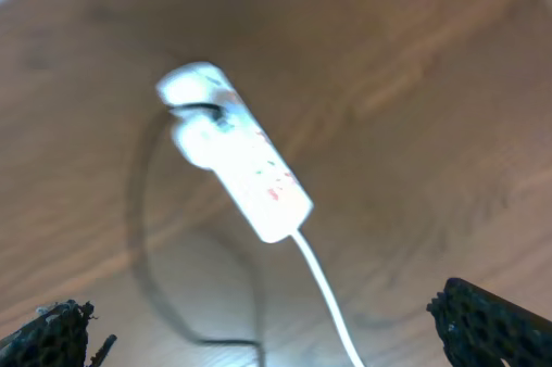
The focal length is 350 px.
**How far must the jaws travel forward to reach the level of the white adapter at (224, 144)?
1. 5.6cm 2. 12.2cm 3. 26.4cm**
3.

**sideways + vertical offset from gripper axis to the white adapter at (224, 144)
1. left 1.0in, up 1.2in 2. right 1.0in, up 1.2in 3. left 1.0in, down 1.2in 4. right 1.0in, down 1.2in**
3.

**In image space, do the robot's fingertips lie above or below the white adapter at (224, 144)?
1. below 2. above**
1.

